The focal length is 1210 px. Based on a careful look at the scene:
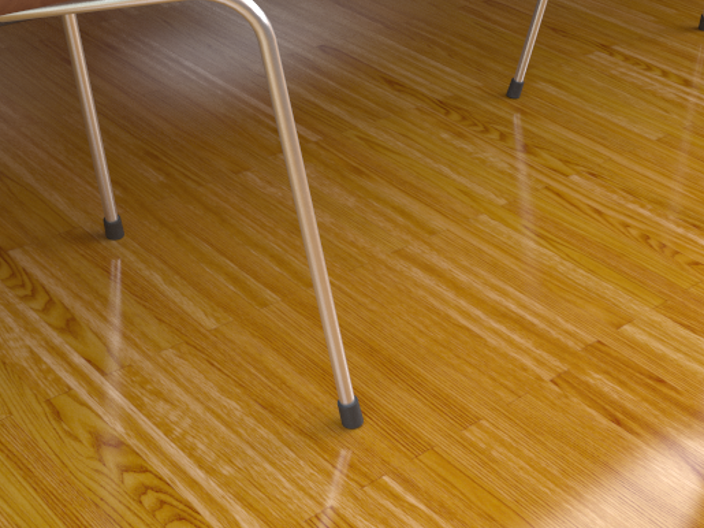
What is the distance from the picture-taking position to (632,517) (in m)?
0.89

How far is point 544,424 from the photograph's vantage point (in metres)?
0.97

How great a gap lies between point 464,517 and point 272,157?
0.58 metres

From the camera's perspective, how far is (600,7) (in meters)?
1.80

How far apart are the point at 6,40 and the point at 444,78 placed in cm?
58

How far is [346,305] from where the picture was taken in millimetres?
1110

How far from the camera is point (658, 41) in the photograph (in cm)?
169

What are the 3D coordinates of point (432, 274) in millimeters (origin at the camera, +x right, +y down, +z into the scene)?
(77, 10, 1158)

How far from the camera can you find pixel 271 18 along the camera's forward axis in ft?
5.62

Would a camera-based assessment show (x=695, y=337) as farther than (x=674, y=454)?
Yes

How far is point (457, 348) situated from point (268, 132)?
1.49 ft

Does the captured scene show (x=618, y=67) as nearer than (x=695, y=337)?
No

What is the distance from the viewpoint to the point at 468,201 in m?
1.28

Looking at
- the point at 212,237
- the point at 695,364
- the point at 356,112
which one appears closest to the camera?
the point at 695,364

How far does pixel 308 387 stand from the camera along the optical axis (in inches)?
39.7

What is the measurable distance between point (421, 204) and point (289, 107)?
18.7 inches

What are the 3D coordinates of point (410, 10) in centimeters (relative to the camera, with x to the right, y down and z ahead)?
(9, -37, 176)

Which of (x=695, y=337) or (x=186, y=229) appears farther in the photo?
(x=186, y=229)

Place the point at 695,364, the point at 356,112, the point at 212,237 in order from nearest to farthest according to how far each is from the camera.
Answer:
1. the point at 695,364
2. the point at 212,237
3. the point at 356,112

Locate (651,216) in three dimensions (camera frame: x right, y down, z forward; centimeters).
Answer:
(32, -5, 126)

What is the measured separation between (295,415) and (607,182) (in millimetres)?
520

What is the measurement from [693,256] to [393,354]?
351 millimetres

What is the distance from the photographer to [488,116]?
146 cm
